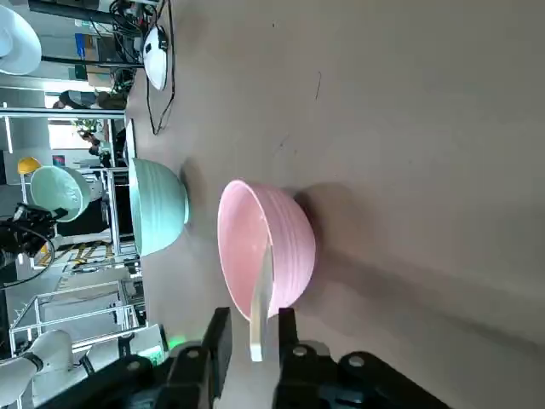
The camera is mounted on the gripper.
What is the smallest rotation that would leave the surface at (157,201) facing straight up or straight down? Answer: ~69 deg
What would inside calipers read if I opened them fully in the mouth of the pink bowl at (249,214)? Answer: ~4 inches
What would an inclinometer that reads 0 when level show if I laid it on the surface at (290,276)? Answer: ~72 deg
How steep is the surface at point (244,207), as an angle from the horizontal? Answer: ~67 deg
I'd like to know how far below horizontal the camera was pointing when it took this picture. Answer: ~27 deg
